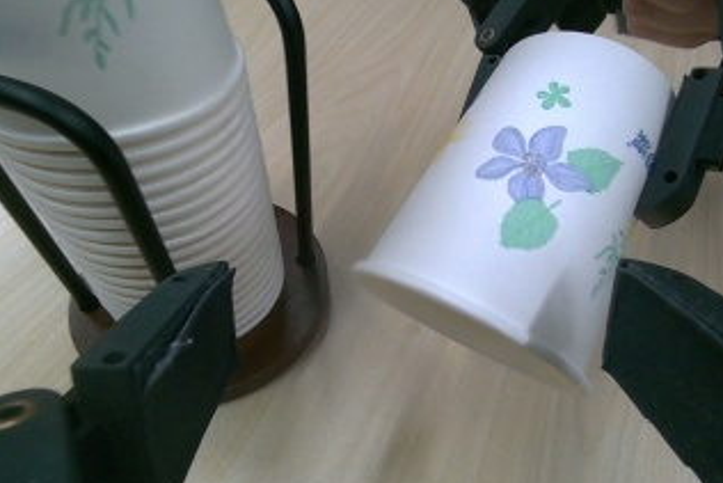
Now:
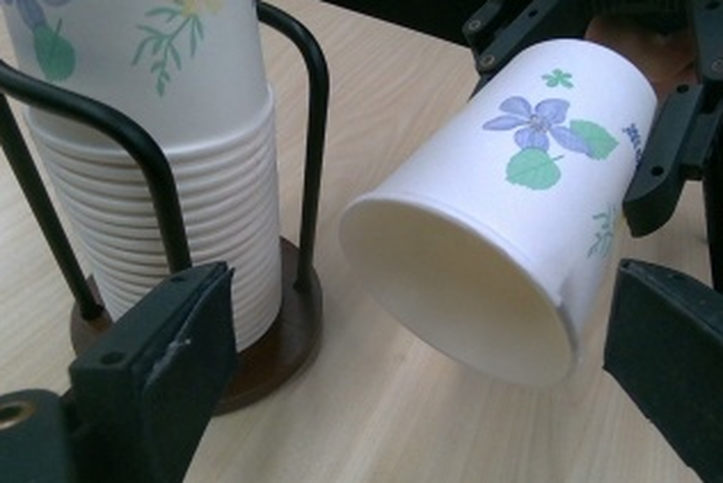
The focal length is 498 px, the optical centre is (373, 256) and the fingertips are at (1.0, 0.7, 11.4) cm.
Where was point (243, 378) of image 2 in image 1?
[249, 364]
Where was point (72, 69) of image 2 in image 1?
out of view
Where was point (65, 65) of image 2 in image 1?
out of view
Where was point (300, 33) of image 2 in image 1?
out of view
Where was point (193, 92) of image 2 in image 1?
[140, 61]
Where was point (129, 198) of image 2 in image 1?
[92, 187]
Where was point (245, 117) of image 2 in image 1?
[210, 84]
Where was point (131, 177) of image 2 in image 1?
[88, 165]
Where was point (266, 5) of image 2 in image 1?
out of view
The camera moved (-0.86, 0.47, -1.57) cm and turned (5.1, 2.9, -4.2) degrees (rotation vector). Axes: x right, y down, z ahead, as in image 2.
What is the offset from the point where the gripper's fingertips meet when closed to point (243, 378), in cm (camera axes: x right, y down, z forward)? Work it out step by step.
In image 1: (249, 364)
Lens distortion: small
Corrected for the turn = (249, 364) rotated by (-5.1, -2.9, 4.2) degrees = (209, 403)
Shift in x = 209 - 243 = -34 px
Pixels from centre = 209 - 373 = -164 px
Depth = (focal length * move right - pixels from centre * move ahead) / shift = (498 * (-0.86) - (-164) * (-1.57)) / (-34) = (-428.28 - 257.48) / (-34) = -685.76 / (-34) = 20.2 cm
Right of the camera = (x - centre x) * depth / focal length = (243 - 373) * 20.2 / 498 = -5.3 cm
Down from the camera = (y - centre y) * depth / focal length = (378 - 256) * 20.2 / 498 = 4.9 cm
Offset = (right, down, depth) - fingertips = (-5.3, 4.9, 20.2) - (1.0, 0.7, 11.4) = (-6.3, 4.2, 8.8) cm
Would the fingertips close on that exact spot? no
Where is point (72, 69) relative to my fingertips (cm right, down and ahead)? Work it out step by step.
In image 1: out of view, so can't triangulate
Depth: about 11.6 cm
Right of the camera = (x - centre x) * depth / focal length = (72 - 373) * 11.6 / 498 = -7.0 cm
Down from the camera = (y - centre y) * depth / focal length = (69 - 256) * 11.6 / 498 = -4.4 cm
Offset = (right, down, depth) - fingertips = (-7.0, -4.4, 11.6) - (1.0, 0.7, 11.4) = (-8.0, -5.1, 0.2) cm
Would the fingertips close on that exact spot? no
